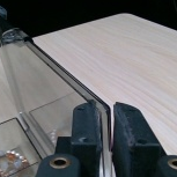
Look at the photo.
Input: How far into the scene is the spot at pixel (x=97, y=23), counting from the camera?
A) 26.1 in
B) 11.4 in
C) 17.2 in
Output: A
Input: How far into the scene is the spot at pixel (x=145, y=91), counting from the camera?
A) 31.3 in
B) 15.6 in
Output: B
Input: How far into the scene is the spot at pixel (x=121, y=115), counting from the camera?
A) 5.8 in
B) 3.5 in
Output: B
